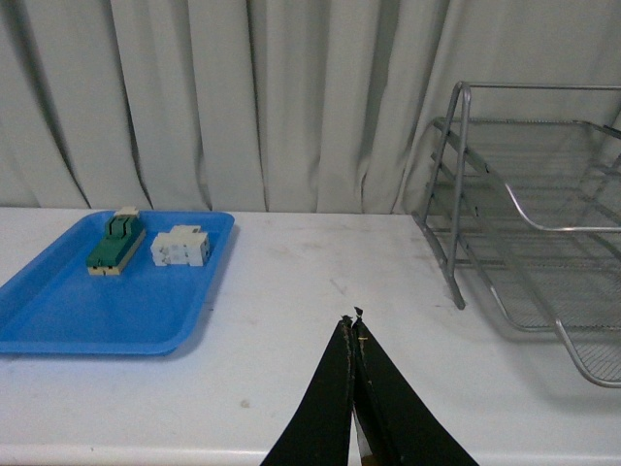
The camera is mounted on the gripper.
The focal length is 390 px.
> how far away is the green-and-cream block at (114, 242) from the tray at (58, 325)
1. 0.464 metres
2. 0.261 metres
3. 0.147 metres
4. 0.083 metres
3. 0.147 metres
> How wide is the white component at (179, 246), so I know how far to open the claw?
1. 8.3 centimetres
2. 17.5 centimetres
1. 8.3 centimetres
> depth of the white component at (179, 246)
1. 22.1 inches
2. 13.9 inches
1. 22.1 inches
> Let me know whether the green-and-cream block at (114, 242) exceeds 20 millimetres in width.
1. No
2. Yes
2. Yes
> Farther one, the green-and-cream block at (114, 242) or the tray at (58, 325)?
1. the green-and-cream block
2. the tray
1. the green-and-cream block
